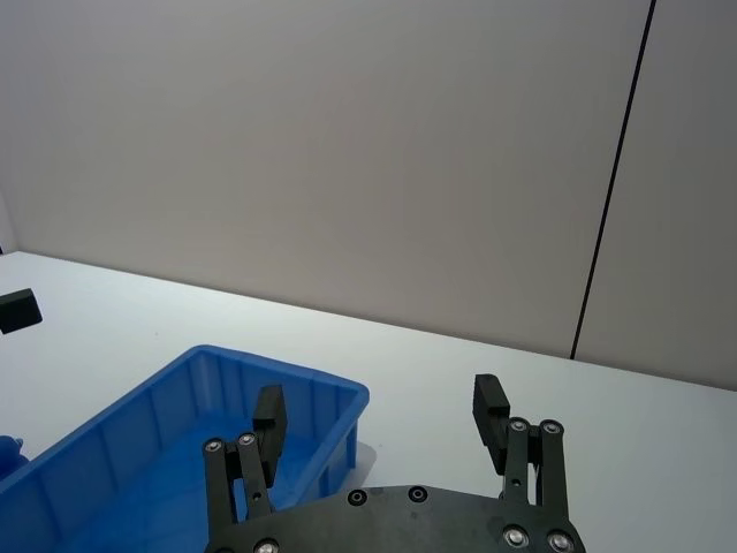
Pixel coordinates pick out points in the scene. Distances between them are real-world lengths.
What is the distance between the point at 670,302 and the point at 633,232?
0.088 m

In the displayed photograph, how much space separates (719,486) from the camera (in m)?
0.369

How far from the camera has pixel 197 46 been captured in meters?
0.582

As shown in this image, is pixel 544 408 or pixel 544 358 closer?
pixel 544 408

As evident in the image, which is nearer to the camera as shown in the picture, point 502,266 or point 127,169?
point 502,266

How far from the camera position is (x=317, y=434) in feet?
1.308

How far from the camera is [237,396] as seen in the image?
421 mm

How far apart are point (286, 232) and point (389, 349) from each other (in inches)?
8.58

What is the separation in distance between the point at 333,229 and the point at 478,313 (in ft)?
0.711

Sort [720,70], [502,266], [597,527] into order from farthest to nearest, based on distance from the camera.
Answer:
[502,266] → [720,70] → [597,527]

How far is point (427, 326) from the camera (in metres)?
0.606

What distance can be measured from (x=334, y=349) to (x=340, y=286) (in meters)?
0.108

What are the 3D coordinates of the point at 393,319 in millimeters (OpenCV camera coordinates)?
(36, 58, 620)

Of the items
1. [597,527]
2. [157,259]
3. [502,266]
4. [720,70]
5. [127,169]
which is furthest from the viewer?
[157,259]

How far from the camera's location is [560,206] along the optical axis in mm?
495

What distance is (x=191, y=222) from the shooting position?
0.678 metres

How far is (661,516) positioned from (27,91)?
37.72 inches

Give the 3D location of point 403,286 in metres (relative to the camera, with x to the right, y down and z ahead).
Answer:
(0.048, 0.012, 0.596)

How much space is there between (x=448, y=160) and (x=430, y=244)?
10.4cm

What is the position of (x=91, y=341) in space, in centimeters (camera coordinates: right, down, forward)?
(-34.1, 8.0, 55.8)

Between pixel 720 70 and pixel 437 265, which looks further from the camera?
pixel 437 265

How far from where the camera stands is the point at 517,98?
47.4 cm

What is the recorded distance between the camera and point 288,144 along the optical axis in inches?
22.92
